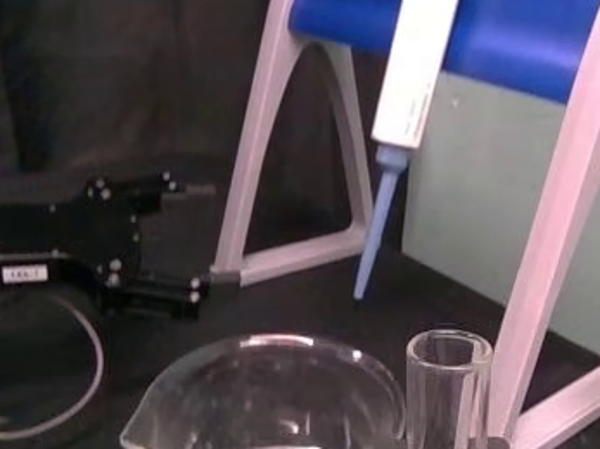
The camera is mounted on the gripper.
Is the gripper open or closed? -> Open, with its jaws apart.
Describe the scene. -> A white pipette with a blue tip hangs from a stand with pale legs and a blue crosspiece. Clear glassware, including a spouted vessel and an upright cylinder, sits in the foreground on a dark surface. A black robotic gripper reaches in from the left.
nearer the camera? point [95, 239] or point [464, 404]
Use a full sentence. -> Of point [95, 239] and point [464, 404], the shallower in depth is point [464, 404].
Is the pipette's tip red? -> No, it's blue.
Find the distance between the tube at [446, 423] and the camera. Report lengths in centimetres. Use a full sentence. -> Looking through the camera, the tube at [446, 423] is about 13.4 centimetres away.
